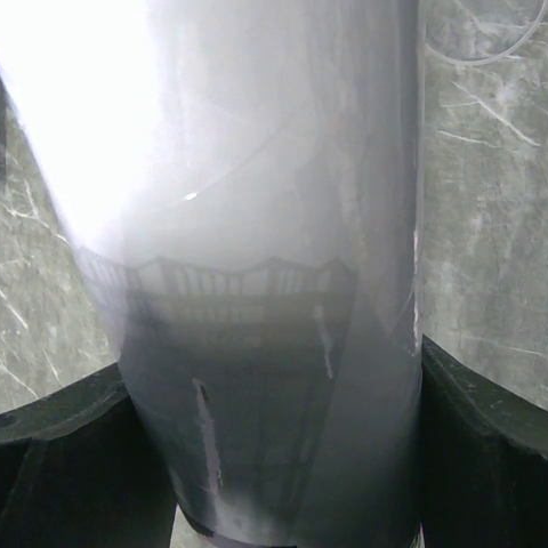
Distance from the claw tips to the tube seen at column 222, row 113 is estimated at 3.8 in.
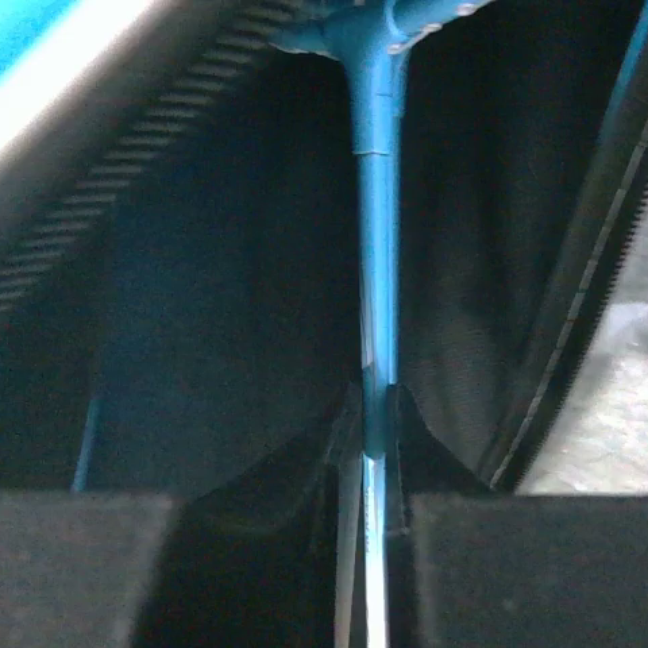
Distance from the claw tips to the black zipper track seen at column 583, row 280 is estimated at 2.8 in.
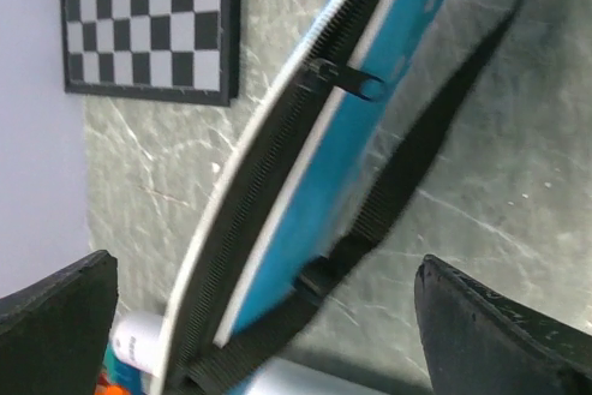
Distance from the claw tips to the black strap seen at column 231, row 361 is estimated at 3.5 in.
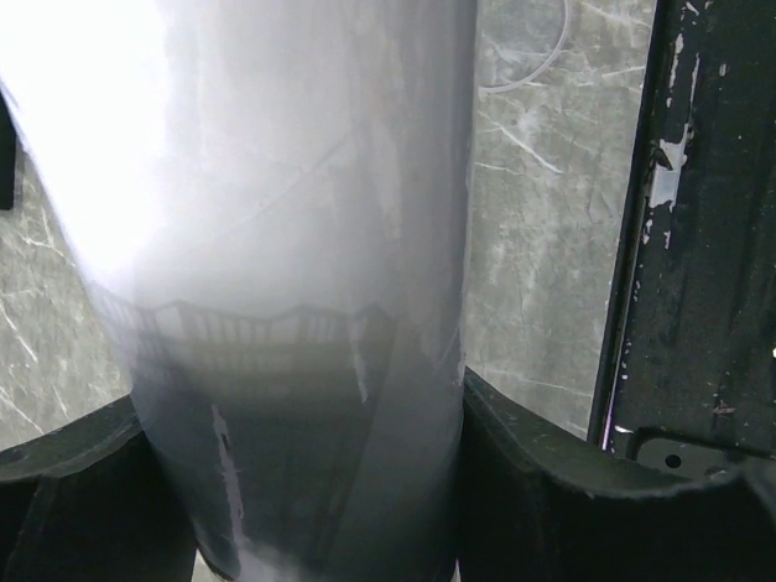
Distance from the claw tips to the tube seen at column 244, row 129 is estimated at 3.9 in.
